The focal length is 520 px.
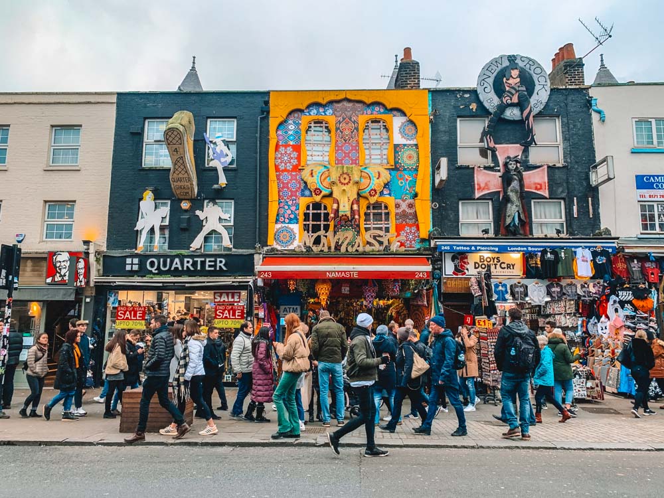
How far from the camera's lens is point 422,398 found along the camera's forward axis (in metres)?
9.20

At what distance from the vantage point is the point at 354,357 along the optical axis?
7.34 meters

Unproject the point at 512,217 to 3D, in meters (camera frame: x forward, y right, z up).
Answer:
(15.92, 5.55, 0.97)

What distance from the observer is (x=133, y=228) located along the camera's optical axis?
1672cm

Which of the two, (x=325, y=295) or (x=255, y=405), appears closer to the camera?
(x=255, y=405)

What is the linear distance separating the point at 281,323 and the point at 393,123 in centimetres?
746

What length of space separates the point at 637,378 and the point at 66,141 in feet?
58.8

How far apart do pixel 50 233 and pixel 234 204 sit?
6.13 meters

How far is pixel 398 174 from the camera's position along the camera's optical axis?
16.6m

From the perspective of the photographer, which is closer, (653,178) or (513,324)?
(513,324)

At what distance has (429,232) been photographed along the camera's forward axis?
16.0 metres

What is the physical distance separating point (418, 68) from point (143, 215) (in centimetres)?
1063

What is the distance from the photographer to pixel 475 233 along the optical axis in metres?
16.5

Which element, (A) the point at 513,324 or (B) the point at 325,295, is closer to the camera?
(A) the point at 513,324

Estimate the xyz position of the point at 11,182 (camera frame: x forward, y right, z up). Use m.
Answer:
(17.11, -10.60, 2.19)

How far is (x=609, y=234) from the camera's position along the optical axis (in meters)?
15.5

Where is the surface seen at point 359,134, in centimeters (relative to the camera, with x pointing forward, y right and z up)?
(1686, 90, 373)

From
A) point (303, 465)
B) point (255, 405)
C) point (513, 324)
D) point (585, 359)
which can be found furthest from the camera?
point (585, 359)

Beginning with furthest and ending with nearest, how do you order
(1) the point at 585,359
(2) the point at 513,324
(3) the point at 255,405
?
(1) the point at 585,359, (3) the point at 255,405, (2) the point at 513,324

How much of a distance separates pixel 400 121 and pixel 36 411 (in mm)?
12920

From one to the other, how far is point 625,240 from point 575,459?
10722 millimetres

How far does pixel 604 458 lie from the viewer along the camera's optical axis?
7375mm

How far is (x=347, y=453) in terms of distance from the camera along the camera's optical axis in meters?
7.49
